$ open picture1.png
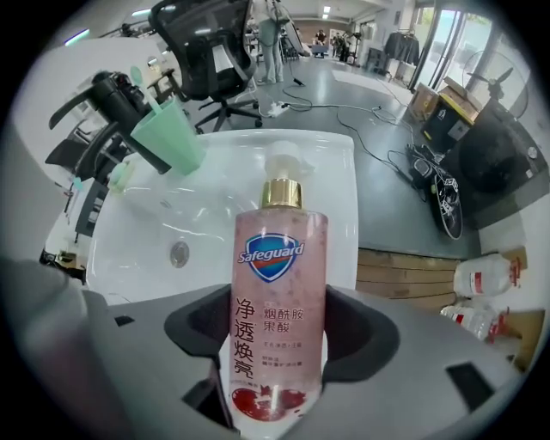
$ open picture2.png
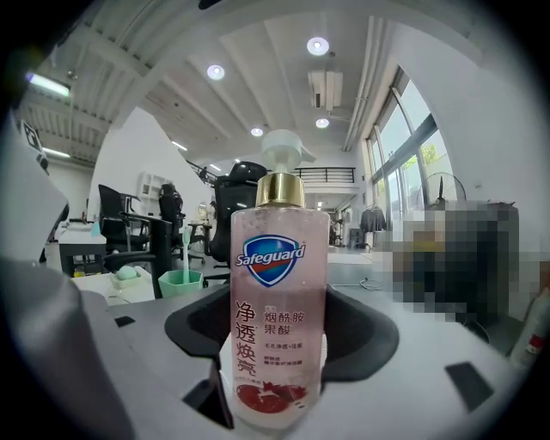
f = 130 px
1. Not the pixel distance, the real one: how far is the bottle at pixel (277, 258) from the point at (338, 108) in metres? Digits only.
6.944
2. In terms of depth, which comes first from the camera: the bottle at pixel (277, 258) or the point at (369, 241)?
bottle at pixel (277, 258)
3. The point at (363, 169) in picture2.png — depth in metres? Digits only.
4.956
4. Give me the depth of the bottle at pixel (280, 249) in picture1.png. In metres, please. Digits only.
0.072
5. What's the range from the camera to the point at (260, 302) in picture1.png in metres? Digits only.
0.070
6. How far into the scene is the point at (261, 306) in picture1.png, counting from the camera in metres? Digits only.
0.070
